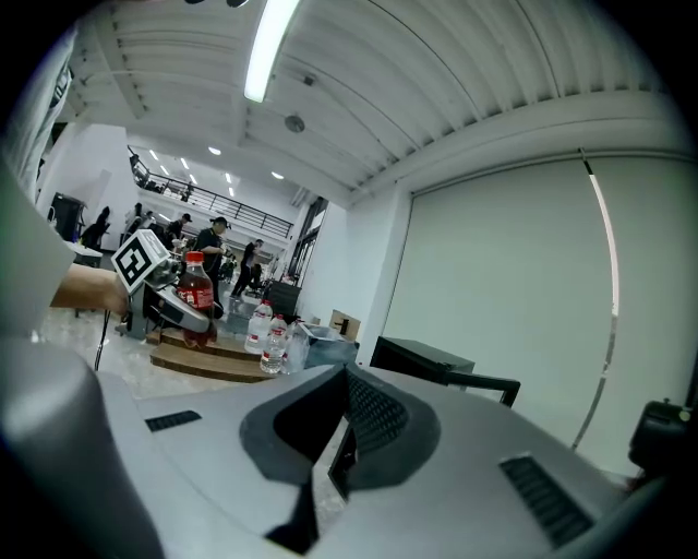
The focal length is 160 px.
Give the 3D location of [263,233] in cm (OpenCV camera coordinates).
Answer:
(-352.6, -197.8, 617.1)

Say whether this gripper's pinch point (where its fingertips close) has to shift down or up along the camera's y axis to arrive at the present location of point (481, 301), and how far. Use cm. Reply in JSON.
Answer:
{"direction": "down", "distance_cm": 8.7}

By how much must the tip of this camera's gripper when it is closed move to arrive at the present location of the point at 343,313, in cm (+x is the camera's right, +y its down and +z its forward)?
(-6.6, 32.2, 176.0)

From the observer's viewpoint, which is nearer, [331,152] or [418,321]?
[418,321]

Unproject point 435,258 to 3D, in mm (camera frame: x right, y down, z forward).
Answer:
(752, -201, 1330)

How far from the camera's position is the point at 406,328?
1.392 metres

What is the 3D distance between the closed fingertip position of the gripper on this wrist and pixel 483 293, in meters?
1.243

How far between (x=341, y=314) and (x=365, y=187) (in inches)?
67.92

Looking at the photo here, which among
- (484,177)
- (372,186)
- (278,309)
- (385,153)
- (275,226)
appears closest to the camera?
(484,177)

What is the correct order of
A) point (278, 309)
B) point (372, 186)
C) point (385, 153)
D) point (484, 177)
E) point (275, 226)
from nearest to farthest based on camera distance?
1. point (484, 177)
2. point (385, 153)
3. point (372, 186)
4. point (278, 309)
5. point (275, 226)

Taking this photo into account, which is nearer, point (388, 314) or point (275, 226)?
point (388, 314)

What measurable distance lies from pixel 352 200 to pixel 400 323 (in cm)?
195.0

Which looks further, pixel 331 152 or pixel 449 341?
pixel 331 152

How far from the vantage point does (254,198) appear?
5877 mm

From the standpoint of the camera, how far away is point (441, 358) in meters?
0.583

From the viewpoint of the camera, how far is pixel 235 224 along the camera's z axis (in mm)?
5670

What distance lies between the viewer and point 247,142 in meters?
1.584

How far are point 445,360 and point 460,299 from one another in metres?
0.690

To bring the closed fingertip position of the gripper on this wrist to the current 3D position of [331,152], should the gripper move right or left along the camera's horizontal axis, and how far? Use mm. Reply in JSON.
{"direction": "left", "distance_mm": 221}

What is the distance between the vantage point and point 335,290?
7.210 feet

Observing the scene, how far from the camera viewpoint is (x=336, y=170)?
206.4cm

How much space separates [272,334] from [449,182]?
2.429 metres

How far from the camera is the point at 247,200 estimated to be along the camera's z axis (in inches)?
226.58

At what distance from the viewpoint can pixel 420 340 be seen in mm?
1247

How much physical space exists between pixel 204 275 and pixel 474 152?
1809mm

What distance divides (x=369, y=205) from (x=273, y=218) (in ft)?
18.788

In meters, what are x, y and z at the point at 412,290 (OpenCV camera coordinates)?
(0.579, 0.089, 1.444)
